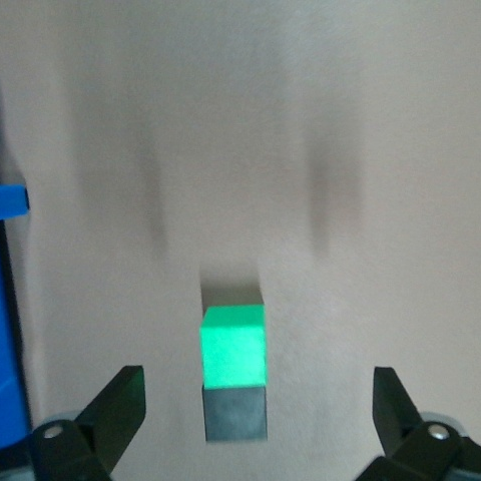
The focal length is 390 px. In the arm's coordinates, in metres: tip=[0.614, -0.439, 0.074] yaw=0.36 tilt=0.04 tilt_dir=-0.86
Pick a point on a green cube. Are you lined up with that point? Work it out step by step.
Green cube: at (233, 330)
Spot straight below the gripper: (262, 361)
Error right in the image: about -0.013 m
Error up in the image: about 0.017 m
Image right, in the arm's axes = (cos(yaw), sin(yaw)) = (cos(0.36), sin(0.36)) = (0.936, 0.352)
Image up, in the arm's axes = (-sin(yaw), cos(yaw)) = (-0.352, 0.936)
Move = error right * image right + error up * image up = -0.013 * (0.936, 0.352) + 0.017 * (-0.352, 0.936) = (-0.018, 0.011) m
New position = tip + move = (0.614, -0.439) + (-0.018, 0.011) = (0.596, -0.428) m
Length of the move = sqrt((-0.018)^2 + 0.011^2) = 0.021 m
Lined up (within 0.02 m)? 0.021 >= 0.02, so no
